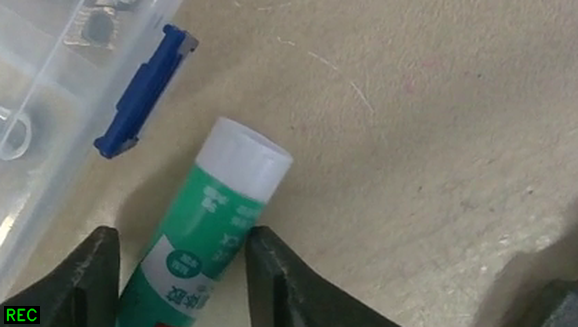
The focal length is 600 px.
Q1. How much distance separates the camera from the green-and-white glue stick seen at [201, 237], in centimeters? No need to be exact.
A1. Depth: 14 cm.

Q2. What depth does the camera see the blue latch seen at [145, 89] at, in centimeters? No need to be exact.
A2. Roughly 10 cm from the viewpoint.

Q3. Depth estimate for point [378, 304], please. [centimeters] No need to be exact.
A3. It's 16 cm away.

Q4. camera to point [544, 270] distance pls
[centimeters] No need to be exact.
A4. Its depth is about 16 cm.

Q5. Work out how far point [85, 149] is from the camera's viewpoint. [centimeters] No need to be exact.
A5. The camera is 14 cm from point [85, 149].

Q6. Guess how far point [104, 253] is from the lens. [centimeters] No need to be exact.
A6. I'd say 13 cm.

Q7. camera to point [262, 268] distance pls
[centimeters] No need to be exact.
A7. Close to 13 cm.

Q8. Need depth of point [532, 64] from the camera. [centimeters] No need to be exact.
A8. Approximately 15 cm.

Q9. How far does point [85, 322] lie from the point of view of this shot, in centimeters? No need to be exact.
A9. The camera is 10 cm from point [85, 322].

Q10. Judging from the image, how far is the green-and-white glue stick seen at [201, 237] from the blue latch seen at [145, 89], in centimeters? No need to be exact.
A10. About 4 cm.

